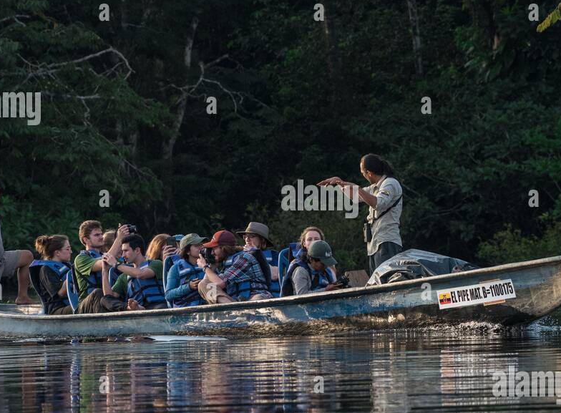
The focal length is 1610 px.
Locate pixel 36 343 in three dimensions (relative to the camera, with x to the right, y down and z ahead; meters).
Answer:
(-2.64, 1.48, 17.39)

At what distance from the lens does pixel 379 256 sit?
1578 centimetres

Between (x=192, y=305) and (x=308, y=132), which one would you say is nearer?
(x=192, y=305)

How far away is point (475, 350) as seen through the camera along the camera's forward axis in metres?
13.4

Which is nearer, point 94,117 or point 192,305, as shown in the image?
point 192,305

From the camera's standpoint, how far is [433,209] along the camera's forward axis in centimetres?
4002

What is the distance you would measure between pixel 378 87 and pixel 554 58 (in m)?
5.19

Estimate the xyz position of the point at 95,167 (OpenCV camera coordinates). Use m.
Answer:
(-3.88, -0.83, 33.87)

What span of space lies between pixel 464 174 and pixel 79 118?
10.3 metres

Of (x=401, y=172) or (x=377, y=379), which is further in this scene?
(x=401, y=172)

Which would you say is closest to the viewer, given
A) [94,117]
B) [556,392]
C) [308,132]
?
[556,392]

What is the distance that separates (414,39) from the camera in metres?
43.7

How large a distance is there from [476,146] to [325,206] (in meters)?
4.59

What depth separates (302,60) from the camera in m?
43.7

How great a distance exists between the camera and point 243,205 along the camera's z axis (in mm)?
43700

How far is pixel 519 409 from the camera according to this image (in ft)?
30.1

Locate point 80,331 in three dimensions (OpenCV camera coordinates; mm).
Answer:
(-2110, 1322, 16991)

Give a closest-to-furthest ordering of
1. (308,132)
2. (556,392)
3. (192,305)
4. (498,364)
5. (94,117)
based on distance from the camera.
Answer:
(556,392) < (498,364) < (192,305) < (94,117) < (308,132)

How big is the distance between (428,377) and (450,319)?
3737mm

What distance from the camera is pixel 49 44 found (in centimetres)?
3699

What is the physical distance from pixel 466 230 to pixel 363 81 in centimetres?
607

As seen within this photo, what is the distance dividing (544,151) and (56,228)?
13.1m

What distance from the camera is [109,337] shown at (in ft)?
55.4
